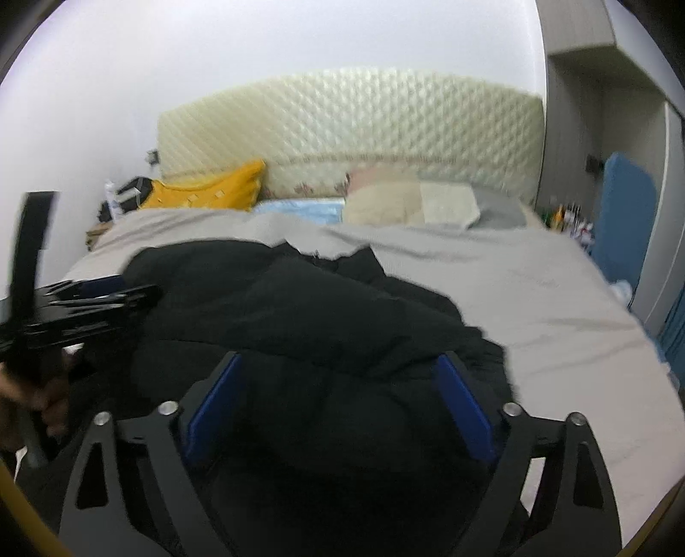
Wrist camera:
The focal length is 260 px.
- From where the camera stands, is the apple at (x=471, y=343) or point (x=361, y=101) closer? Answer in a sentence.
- I'd need a view that shows the apple, and this one doesn't.
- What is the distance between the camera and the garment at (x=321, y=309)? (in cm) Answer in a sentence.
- The garment at (x=321, y=309) appears at a camera distance of 17.0cm.
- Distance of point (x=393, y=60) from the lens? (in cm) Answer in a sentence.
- In camera coordinates, point (x=393, y=60) has a depth of 72.1cm.
